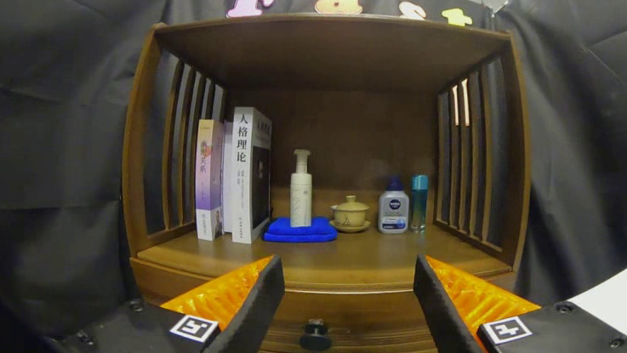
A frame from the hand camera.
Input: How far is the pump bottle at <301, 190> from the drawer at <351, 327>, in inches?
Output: 12.8 inches
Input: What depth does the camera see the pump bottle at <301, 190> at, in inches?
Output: 21.9 inches
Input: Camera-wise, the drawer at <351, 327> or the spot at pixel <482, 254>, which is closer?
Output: the drawer at <351, 327>
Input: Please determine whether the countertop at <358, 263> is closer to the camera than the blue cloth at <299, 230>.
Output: yes
